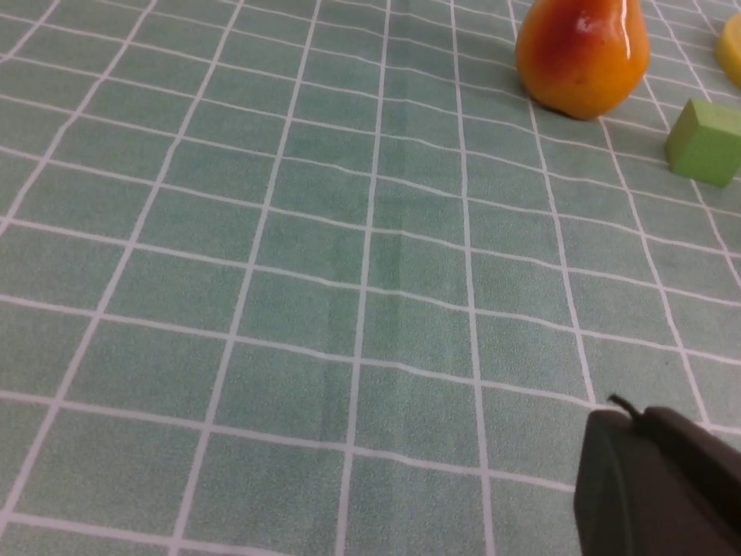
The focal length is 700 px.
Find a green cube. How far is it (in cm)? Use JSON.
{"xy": [710, 141], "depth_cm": 39.9}
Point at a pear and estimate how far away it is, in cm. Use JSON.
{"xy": [583, 55], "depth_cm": 39.8}
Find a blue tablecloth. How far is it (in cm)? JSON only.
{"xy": [293, 308], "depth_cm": 27.6}
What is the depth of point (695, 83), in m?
0.517
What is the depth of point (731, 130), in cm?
39.7
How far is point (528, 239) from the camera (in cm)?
34.2
